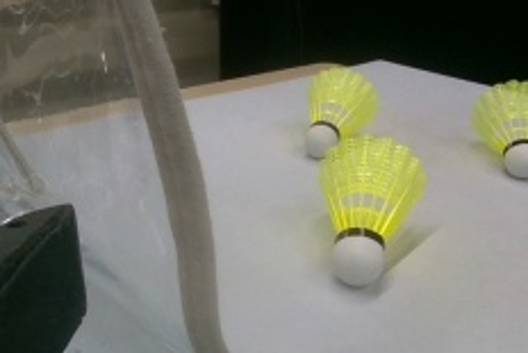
How much is the width of the yellow shuttlecock @ (x=369, y=174) in centimetres?
Answer: 4.8
What's the depth to the yellow shuttlecock @ (x=369, y=174) in centimetres?
Answer: 27.2
